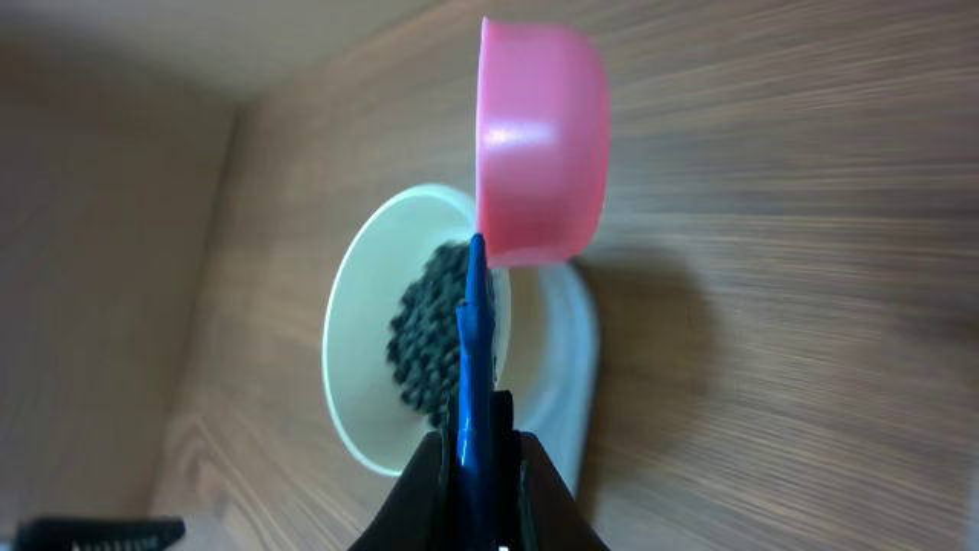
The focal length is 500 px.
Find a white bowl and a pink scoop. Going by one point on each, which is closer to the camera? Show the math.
White bowl: at (426, 216), depth ≈ 32.3 cm
Pink scoop: at (542, 97), depth ≈ 13.0 cm
Comparison: 13.0 < 32.3
Closer to the camera: pink scoop
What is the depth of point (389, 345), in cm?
36.6
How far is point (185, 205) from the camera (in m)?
0.89
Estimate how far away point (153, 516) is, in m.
0.85
